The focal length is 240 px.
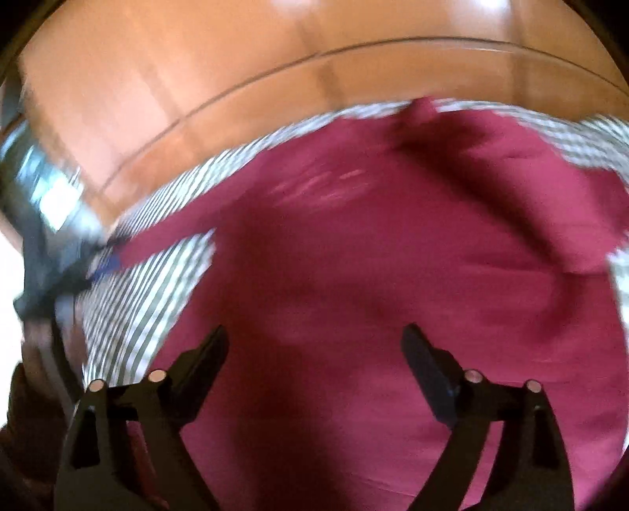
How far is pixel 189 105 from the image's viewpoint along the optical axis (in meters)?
0.424

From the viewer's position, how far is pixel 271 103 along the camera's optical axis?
0.411 metres

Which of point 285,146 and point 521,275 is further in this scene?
point 285,146

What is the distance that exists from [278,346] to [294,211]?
160 mm

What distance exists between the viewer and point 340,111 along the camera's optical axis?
40.0cm

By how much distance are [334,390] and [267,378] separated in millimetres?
55

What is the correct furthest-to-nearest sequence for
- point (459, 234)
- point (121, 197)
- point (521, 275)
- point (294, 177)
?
point (121, 197) → point (294, 177) → point (459, 234) → point (521, 275)

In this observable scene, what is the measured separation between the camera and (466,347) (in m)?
0.132

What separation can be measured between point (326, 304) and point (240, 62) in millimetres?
465

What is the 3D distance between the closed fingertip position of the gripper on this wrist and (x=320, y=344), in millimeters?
53

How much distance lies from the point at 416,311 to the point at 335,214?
0.441 ft

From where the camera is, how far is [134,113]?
40.9cm

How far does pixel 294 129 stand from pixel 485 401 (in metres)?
0.516

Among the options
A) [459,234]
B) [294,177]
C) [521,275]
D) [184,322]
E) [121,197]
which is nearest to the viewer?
[521,275]

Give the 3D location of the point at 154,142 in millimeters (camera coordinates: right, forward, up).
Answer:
(-454, 509, 338)

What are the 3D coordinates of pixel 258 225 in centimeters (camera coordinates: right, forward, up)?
(-7.2, 29.5, 4.7)

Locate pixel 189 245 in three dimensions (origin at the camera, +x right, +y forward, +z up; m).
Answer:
(-0.219, 0.380, 0.030)

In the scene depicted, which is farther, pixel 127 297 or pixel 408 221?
pixel 127 297

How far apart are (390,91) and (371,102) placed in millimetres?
44

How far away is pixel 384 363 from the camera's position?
0.493 feet

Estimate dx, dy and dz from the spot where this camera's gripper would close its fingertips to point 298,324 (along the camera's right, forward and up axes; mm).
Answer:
(-15, 65, -13)

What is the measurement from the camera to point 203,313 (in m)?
0.241

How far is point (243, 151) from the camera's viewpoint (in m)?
0.493

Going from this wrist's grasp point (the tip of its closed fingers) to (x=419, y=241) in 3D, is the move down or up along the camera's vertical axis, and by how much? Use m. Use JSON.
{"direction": "up", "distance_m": 0.055}

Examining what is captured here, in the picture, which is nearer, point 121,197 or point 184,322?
point 184,322

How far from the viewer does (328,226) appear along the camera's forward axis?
24.8 cm

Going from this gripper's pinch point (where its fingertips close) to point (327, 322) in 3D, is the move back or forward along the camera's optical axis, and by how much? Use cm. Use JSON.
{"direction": "forward", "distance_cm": 5.7}
